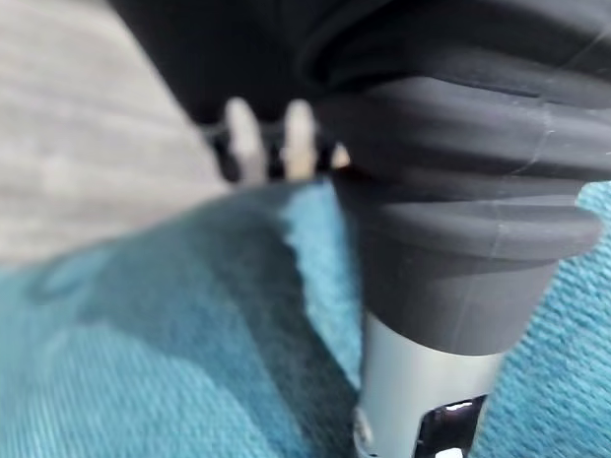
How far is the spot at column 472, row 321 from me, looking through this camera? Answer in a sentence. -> Along the camera's viewing axis, the spot at column 472, row 321 is 6.4 cm out.
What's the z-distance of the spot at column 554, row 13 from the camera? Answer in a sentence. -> The distance between the lens and the spot at column 554, row 13 is 4.1 cm.
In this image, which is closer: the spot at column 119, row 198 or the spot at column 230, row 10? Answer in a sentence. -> Looking at the spot at column 119, row 198 and the spot at column 230, row 10, what sits nearer the lens is the spot at column 230, row 10.
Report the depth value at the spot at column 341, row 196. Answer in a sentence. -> The distance from the camera to the spot at column 341, row 196 comes out to 7.2 cm.
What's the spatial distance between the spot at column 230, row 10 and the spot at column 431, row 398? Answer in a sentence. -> Taking depth into account, the spot at column 230, row 10 and the spot at column 431, row 398 are 10.7 cm apart.
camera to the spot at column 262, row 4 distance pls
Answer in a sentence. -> From the lens, the spot at column 262, row 4 is about 7.4 cm away.
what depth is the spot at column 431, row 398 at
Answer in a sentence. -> The spot at column 431, row 398 sits 7.1 cm from the camera.
